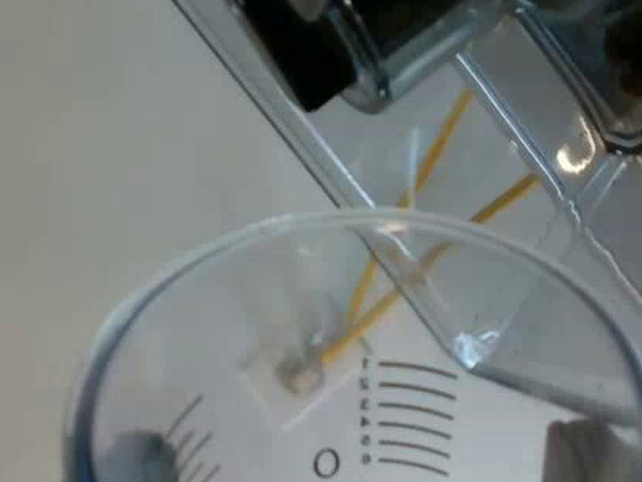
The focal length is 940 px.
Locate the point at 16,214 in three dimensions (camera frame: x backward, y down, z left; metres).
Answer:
(-0.847, -0.023, 0.269)

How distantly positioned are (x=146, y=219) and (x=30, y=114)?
136 millimetres

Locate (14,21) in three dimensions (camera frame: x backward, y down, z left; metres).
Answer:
(-0.858, -0.194, 0.270)

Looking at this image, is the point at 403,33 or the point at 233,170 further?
the point at 233,170

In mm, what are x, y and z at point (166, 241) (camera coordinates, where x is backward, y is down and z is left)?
(-871, 0, 142)

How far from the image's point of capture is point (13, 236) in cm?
84.3

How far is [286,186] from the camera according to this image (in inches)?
34.44

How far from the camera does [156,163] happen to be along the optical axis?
870 mm

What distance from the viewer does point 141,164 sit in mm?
870

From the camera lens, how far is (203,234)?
0.87 metres

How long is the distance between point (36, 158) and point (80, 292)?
0.13 meters

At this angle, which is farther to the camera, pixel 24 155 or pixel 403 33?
pixel 24 155

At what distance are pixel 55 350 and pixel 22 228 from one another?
112 mm

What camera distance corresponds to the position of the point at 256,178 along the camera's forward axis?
87.4cm

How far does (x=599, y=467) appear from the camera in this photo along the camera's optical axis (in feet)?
0.33

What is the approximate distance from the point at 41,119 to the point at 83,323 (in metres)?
0.19

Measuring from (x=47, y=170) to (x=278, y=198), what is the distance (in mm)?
208

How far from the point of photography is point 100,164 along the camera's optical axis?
867mm

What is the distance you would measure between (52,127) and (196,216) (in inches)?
5.86

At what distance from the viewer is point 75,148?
864 mm
